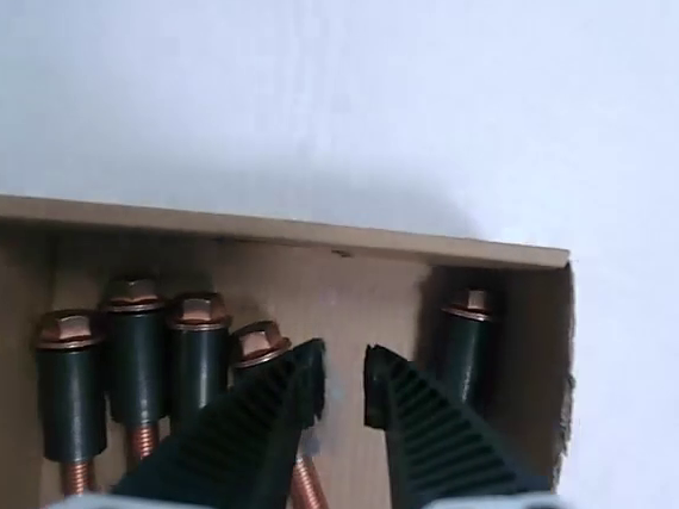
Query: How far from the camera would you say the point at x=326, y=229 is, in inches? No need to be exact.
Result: 5in
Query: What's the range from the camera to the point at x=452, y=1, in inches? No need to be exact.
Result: 7in
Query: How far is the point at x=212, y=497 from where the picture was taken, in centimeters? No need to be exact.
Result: 8cm
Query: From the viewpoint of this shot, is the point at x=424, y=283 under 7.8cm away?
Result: No
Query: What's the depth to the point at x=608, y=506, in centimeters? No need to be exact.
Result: 20cm
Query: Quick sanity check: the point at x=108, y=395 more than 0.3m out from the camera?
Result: No
